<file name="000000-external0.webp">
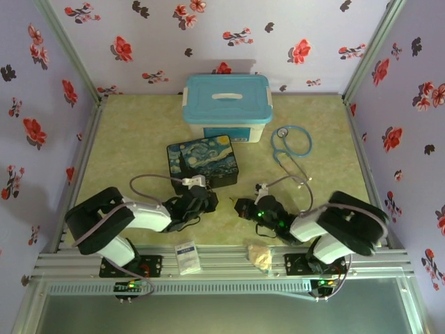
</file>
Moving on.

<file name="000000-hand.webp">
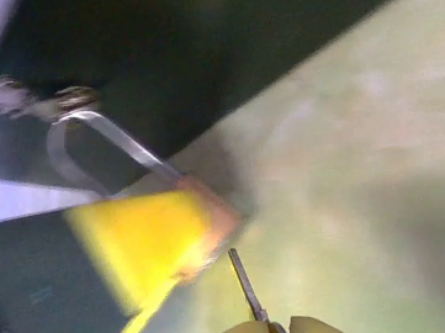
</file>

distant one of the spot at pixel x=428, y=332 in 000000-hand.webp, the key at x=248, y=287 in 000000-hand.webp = The key at x=248, y=287 in 000000-hand.webp
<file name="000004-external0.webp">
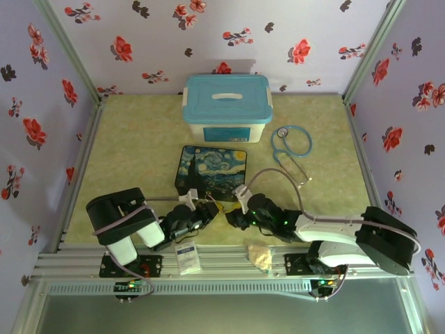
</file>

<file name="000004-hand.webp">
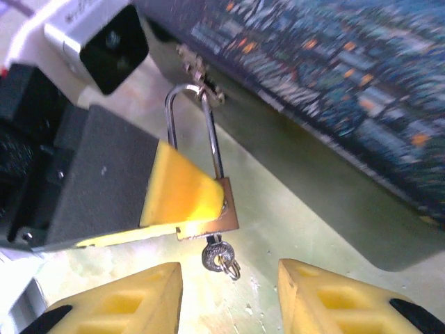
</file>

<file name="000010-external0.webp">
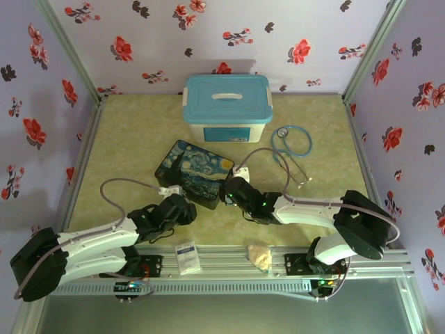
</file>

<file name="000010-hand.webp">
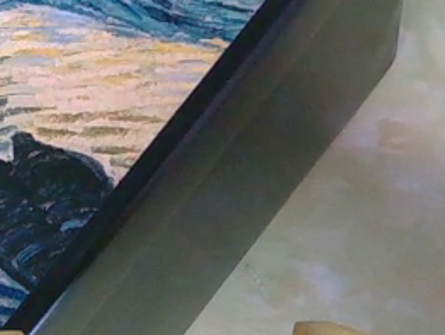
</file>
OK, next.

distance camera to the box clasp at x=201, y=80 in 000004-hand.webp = 12.8 cm
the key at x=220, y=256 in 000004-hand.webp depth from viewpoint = 12.7 cm
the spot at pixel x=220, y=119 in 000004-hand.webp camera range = 17.8 cm
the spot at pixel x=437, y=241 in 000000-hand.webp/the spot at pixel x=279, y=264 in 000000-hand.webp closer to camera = The spot at pixel x=437, y=241 in 000000-hand.webp
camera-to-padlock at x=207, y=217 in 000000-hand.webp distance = 16.1 cm
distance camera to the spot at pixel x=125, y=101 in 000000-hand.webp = 17.1 cm
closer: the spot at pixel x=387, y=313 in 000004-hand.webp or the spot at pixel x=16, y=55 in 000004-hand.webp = The spot at pixel x=387, y=313 in 000004-hand.webp
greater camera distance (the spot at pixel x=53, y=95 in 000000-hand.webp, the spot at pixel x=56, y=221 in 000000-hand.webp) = The spot at pixel x=53, y=95 in 000000-hand.webp
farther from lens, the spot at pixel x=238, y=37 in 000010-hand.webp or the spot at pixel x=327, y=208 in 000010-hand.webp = The spot at pixel x=327, y=208 in 000010-hand.webp
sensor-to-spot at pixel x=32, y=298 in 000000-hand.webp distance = 13.7 cm
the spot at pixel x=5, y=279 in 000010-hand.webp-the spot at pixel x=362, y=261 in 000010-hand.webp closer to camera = The spot at pixel x=5, y=279 in 000010-hand.webp
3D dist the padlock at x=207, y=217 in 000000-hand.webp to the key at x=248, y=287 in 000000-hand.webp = 2.7 cm
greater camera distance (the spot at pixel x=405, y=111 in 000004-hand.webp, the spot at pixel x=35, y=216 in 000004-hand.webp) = The spot at pixel x=35, y=216 in 000004-hand.webp
